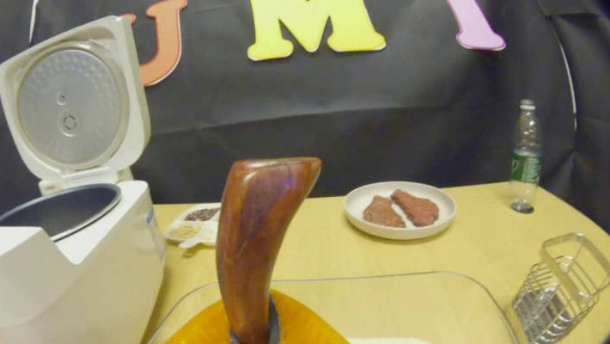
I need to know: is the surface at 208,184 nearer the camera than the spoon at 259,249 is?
no

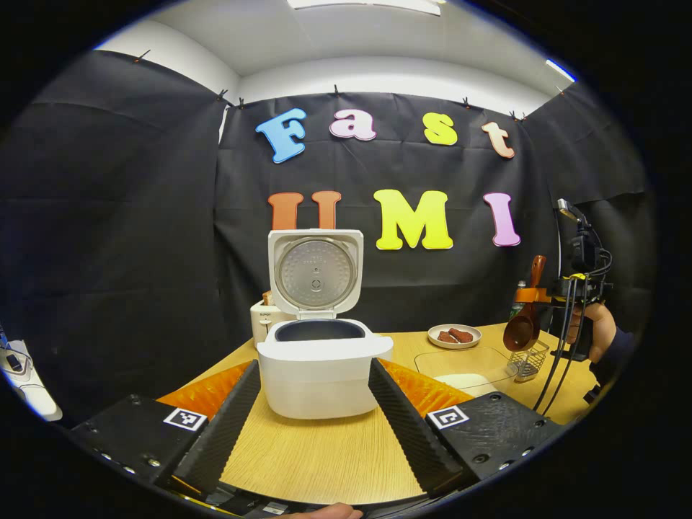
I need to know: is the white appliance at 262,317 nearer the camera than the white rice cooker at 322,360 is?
no

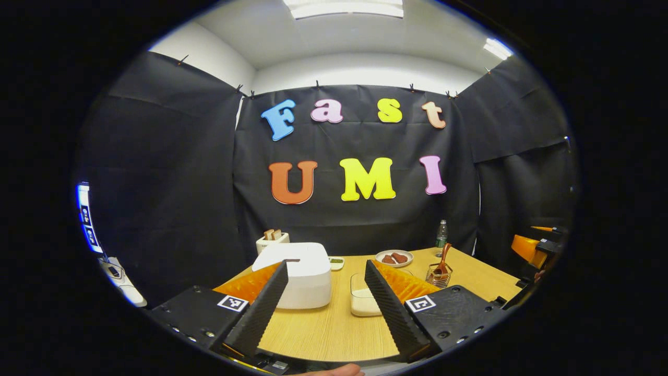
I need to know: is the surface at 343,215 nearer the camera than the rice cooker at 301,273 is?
no

